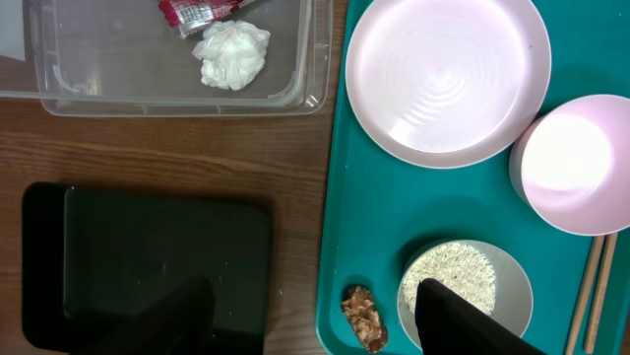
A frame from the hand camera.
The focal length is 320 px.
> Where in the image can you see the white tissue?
(233, 52)
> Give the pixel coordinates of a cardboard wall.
Not in the image.
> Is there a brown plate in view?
No.
